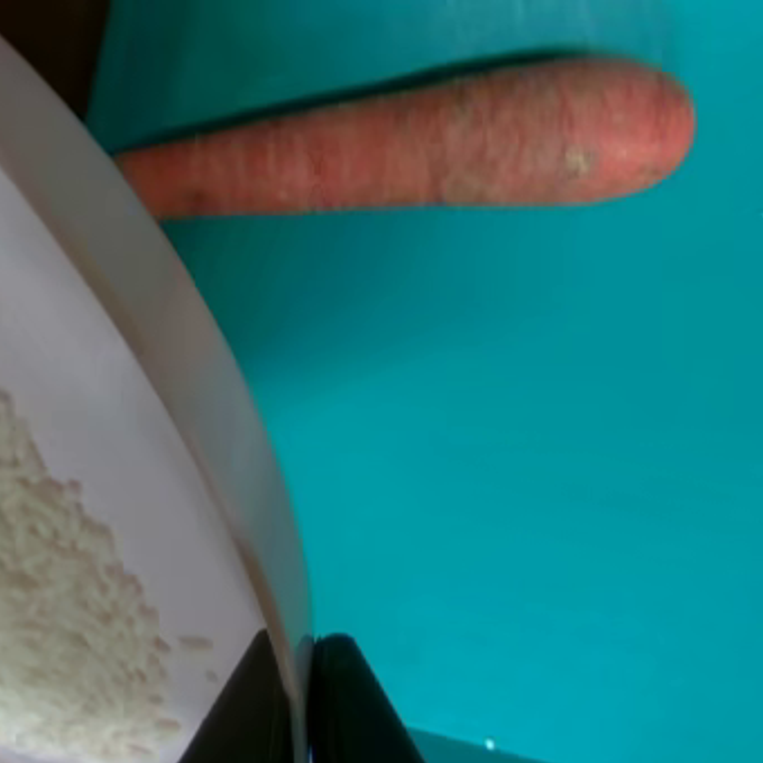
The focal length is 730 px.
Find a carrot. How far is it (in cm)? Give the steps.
Location: (550, 133)
Opposite edges: (130, 150), (693, 126)
Span in pixels = √((693 - 130)² + (150 - 126)²) = 564 px
True span ≈ 11.3 cm
Distance from the camera = focal length × true span / span in pixels = 730 × 11.3 / 564 = 14.6 cm
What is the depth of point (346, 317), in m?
0.191
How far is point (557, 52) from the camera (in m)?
0.157
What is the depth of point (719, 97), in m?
0.161
